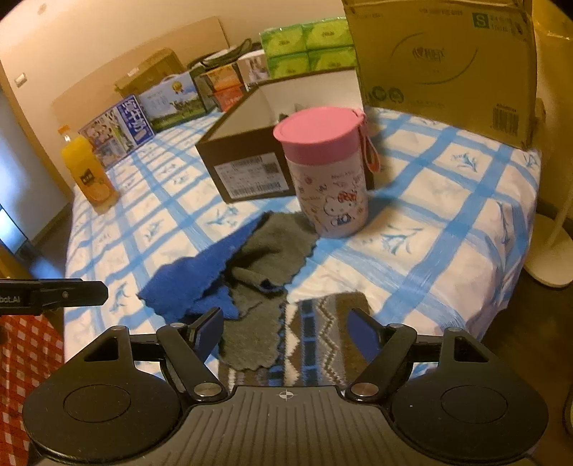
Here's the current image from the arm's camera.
distance the surface at x=249, y=271 and the surface at x=316, y=79
(Unit: cm) Roughly is fine. Say it as you would aloud. -> fifty centimetres
The surface at x=267, y=175 vs the surface at x=401, y=336, which is nearer the lens? -> the surface at x=401, y=336
how far apart the surface at x=401, y=336 and the surface at x=267, y=175
(Unit: cm) Roughly is fine. Say it as you would aloud. -> thirty-three centimetres
